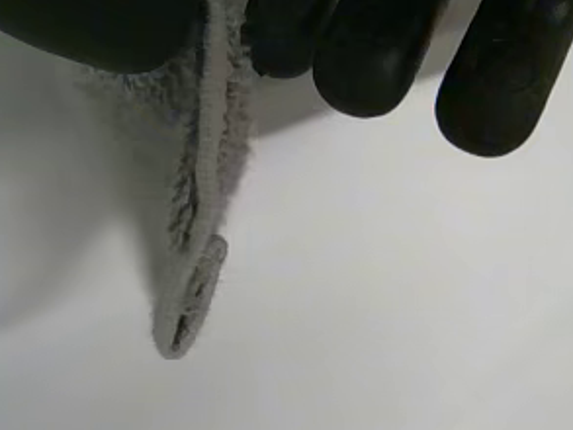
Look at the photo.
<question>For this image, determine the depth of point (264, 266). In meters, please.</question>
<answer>0.301 meters</answer>
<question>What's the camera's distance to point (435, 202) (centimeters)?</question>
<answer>36.7 centimeters</answer>
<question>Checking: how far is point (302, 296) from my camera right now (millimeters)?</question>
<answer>314 millimeters</answer>
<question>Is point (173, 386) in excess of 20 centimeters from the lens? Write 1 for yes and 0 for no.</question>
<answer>1</answer>
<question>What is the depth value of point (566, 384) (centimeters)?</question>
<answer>45.2 centimeters</answer>
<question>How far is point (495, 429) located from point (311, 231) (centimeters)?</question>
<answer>16.9 centimeters</answer>
